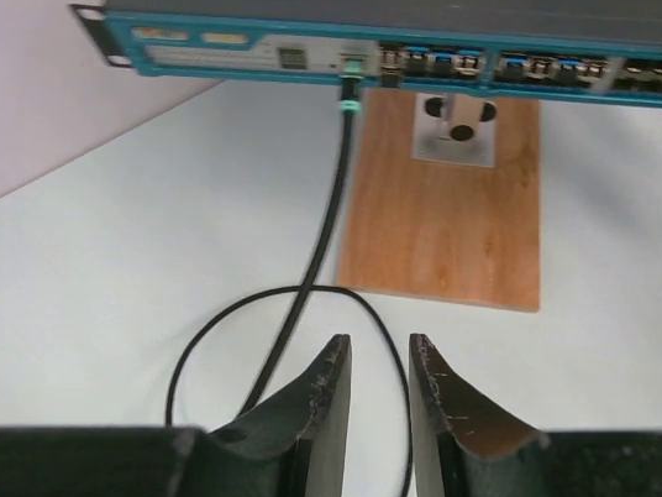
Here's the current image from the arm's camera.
The wooden board @ (445, 231), when compared with the metal bracket @ (90, 17) in the photo, sits on the right.
The wooden board @ (445, 231) is the target; the vertical direction the metal bracket @ (90, 17) needs to travel in the image is down.
Camera depth of the wooden board @ (445, 231) relative to the metal bracket @ (90, 17): farther.
